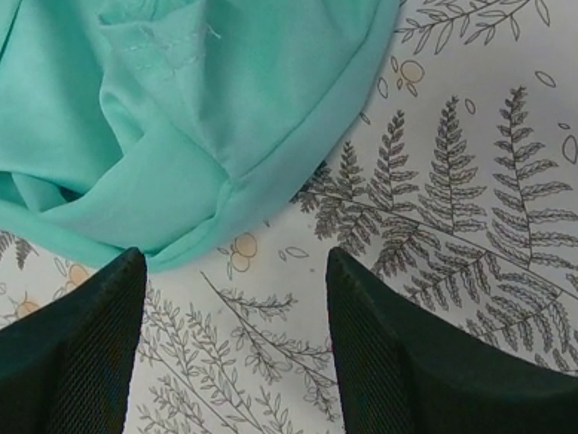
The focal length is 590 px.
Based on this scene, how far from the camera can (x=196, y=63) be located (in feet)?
0.561

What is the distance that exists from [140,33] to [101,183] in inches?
2.26

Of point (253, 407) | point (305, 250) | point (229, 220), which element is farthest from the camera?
point (253, 407)

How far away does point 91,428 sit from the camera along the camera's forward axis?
9.4 centimetres

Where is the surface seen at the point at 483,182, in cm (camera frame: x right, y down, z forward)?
(6.2, -1.1, 19.2)

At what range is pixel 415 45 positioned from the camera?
19.5cm

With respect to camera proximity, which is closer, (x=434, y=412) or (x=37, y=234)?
(x=434, y=412)

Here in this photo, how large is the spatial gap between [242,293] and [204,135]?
0.080 m

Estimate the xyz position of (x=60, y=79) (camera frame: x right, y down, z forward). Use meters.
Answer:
(-0.094, -0.056, 0.229)

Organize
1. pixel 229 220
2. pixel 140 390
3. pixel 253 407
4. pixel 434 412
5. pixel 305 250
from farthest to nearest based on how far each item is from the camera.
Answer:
1. pixel 140 390
2. pixel 253 407
3. pixel 305 250
4. pixel 229 220
5. pixel 434 412

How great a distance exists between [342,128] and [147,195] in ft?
0.233

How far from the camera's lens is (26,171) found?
221 mm

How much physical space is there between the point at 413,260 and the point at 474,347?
118mm

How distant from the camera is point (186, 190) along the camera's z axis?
7.84 inches

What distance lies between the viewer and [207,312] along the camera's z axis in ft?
0.805

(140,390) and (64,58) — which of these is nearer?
(64,58)

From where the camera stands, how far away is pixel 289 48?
18.4 centimetres

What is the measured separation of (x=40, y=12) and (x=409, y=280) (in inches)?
7.19

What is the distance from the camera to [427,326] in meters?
0.096

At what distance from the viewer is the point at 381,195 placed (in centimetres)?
20.7

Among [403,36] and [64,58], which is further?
[64,58]

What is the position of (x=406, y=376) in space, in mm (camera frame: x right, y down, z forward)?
(15, 21, 78)

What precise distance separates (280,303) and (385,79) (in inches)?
3.68
